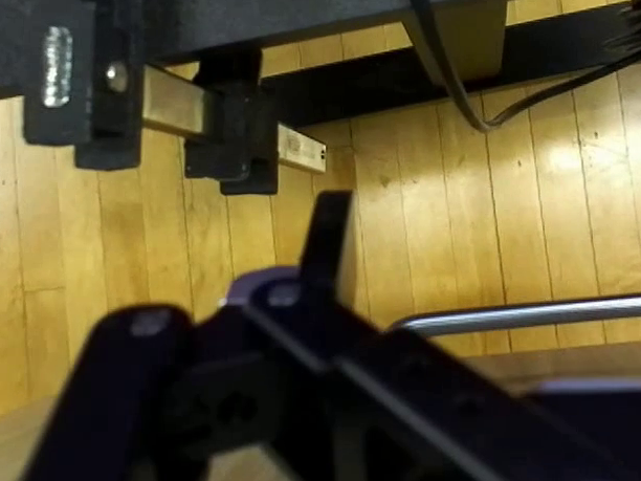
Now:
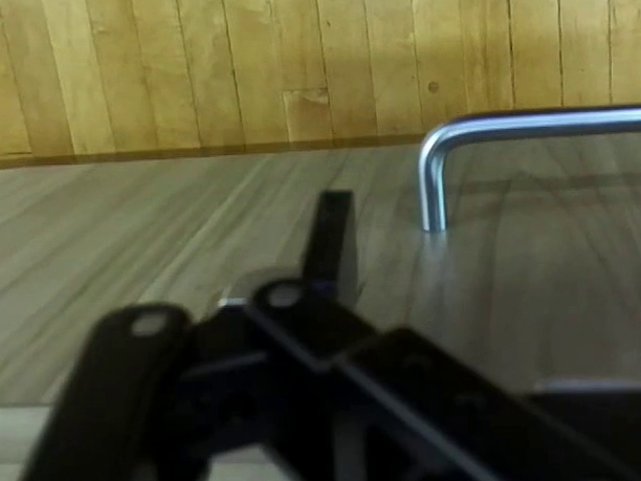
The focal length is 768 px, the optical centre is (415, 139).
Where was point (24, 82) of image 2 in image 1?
[37, 389]
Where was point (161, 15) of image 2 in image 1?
hidden
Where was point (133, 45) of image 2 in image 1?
hidden
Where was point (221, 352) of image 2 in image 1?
on the gripper
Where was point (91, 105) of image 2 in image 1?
hidden
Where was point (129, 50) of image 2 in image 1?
hidden
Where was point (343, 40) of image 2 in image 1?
hidden
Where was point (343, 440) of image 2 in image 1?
on the gripper
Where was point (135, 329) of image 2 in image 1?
on the gripper
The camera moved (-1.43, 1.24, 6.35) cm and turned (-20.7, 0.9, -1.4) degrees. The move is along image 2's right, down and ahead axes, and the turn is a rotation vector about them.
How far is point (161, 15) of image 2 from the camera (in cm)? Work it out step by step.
Same point in image 1: hidden, so can't triangulate
Depth by eye ≈ 94.2 cm
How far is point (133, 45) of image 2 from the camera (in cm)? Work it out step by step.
Same point in image 1: hidden, so can't triangulate
Depth by eye ≈ 95.5 cm
